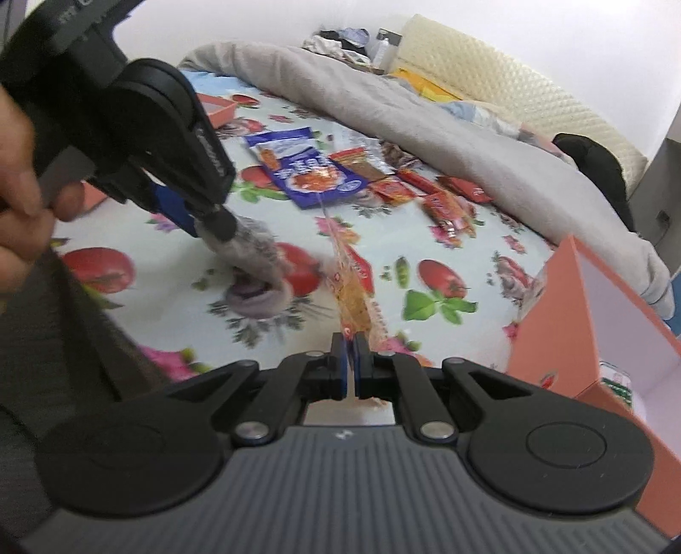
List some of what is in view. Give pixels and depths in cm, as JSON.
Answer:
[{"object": "thin orange-red snack packet", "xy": [356, 294], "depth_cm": 15.6}, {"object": "grey blanket", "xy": [426, 128], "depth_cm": 62.5}, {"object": "open orange box", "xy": [549, 315], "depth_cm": 26.0}]

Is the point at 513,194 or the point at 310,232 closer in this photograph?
the point at 310,232

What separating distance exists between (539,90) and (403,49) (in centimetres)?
89.8

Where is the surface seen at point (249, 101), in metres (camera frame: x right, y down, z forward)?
(-0.215, -0.363, 0.617)

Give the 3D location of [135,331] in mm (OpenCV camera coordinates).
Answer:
(-148, 47, 183)

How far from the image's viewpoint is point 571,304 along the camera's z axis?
221 mm

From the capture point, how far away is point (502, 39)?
4.689ft

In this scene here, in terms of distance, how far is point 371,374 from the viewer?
9.6 cm

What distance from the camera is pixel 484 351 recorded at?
292mm

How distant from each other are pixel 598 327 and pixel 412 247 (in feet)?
1.039

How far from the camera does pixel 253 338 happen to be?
0.220 meters

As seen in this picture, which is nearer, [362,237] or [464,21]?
[362,237]

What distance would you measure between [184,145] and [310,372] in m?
0.097

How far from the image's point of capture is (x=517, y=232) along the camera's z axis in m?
0.566

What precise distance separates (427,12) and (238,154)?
2004mm

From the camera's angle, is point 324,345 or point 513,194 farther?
point 513,194

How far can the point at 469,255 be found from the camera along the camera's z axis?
0.428 metres

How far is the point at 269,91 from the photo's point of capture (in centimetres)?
70.5
